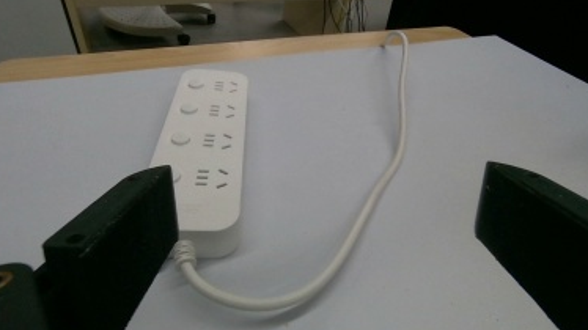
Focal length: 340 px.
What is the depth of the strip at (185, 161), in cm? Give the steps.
True size ~ 6.8 cm
Edges: (151, 160), (242, 165)
Apparent size = sqrt((242 - 151)**2 + (165 - 160)**2) = 91 px
Distance from the camera = focal length * true size / apparent size = 340 * 6.8 / 91 = 25.4 cm
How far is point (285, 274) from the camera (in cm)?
23.4
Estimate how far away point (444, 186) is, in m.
0.321
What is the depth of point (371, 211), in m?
0.286
